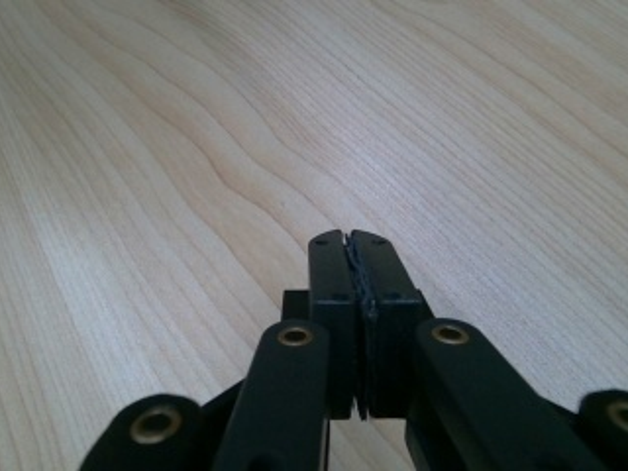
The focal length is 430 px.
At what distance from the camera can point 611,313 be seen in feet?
0.428

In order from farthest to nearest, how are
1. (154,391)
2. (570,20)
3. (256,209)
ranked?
(570,20) > (256,209) > (154,391)

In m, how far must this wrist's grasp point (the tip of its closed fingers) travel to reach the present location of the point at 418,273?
0.039

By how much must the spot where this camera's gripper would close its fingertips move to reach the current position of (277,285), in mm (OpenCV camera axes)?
(-20, 10, 30)

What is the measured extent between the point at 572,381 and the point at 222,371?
103 millimetres

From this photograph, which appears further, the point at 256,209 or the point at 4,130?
the point at 4,130

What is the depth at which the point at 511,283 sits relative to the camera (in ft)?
0.448

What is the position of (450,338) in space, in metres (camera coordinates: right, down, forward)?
(0.022, 0.017, 0.069)

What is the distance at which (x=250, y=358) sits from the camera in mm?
133

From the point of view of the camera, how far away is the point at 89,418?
13.0 centimetres

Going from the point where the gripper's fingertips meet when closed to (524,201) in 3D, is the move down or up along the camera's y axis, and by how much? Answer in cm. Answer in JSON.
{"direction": "up", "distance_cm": 1.8}

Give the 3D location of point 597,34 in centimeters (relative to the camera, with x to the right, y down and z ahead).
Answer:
(11.7, -8.3, 17.6)

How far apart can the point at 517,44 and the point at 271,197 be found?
0.399 feet

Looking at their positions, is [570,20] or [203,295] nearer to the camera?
[203,295]

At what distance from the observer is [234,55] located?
0.620ft

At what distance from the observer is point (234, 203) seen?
0.516 feet

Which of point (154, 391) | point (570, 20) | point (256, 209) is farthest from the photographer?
point (570, 20)

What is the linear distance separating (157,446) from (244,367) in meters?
0.082

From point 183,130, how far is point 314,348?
135 mm

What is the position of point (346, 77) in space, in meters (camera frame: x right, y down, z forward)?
(0.013, -0.066, 0.178)

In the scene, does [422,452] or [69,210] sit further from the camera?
[69,210]

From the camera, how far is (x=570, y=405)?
121 millimetres

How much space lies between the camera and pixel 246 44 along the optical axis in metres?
0.191

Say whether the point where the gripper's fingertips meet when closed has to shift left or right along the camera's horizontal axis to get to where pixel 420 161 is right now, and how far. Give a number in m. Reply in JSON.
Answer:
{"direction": "right", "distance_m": 0.032}

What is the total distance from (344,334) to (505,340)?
77 mm

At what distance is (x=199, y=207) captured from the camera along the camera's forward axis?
0.158 metres

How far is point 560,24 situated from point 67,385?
0.233m
